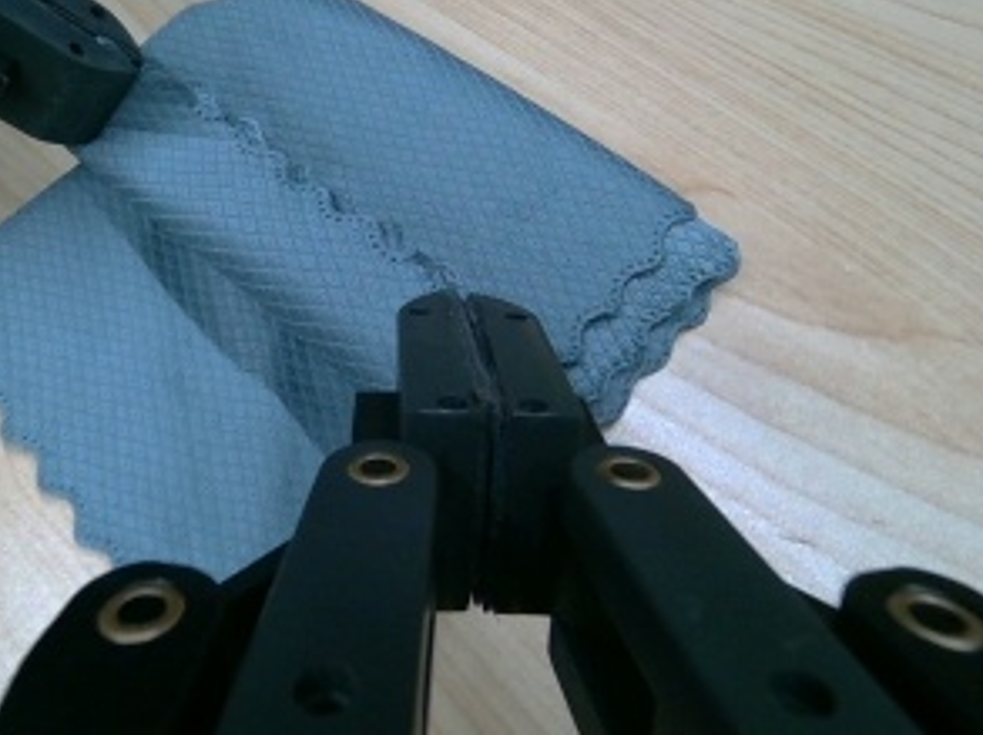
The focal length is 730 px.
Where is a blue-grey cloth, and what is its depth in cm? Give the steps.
Pixel: (320, 176)
Edges: (87, 542), (511, 93)
Span in pixels = √((511 − 87)² + (542 − 93)²) = 618 px
True span ≈ 12.7 cm
Distance = focal length × true span / span in pixels = 730 × 12.7 / 618 = 15.0 cm
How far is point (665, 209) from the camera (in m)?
0.152
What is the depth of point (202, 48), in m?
0.152
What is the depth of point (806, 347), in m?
0.142
